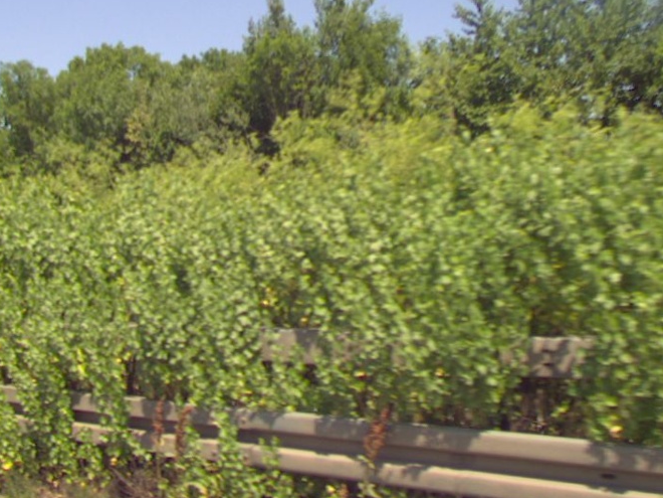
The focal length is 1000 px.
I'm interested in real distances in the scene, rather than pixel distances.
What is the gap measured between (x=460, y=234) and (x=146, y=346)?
2159 millimetres

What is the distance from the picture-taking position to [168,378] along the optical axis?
18.2ft

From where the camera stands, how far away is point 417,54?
6430mm

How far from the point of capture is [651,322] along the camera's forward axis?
14.2ft

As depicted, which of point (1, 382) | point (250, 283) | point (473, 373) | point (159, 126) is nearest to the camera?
point (473, 373)

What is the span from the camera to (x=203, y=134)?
141 ft

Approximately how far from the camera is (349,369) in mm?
5277

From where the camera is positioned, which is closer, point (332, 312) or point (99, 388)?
point (332, 312)

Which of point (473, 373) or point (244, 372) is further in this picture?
point (244, 372)

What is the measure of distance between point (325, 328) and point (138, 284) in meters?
1.62

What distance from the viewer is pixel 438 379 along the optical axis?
15.8ft

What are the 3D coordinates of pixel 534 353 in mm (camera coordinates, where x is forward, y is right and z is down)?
(4615, 881, 453)

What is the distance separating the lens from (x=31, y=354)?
6.22 meters

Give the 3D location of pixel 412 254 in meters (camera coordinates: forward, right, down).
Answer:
(5.32, 0.40, 0.03)

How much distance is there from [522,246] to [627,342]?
646 millimetres

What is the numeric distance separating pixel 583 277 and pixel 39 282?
3.58 metres

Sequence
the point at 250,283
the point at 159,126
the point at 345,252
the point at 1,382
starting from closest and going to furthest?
the point at 345,252 → the point at 250,283 → the point at 1,382 → the point at 159,126

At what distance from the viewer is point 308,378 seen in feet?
17.2

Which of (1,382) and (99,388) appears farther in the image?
(1,382)

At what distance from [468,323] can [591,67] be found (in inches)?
1144

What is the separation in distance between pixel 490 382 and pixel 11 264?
3.68m

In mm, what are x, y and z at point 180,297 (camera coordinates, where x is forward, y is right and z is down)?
(5704, -875, 269)

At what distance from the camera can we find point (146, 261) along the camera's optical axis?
6152 mm
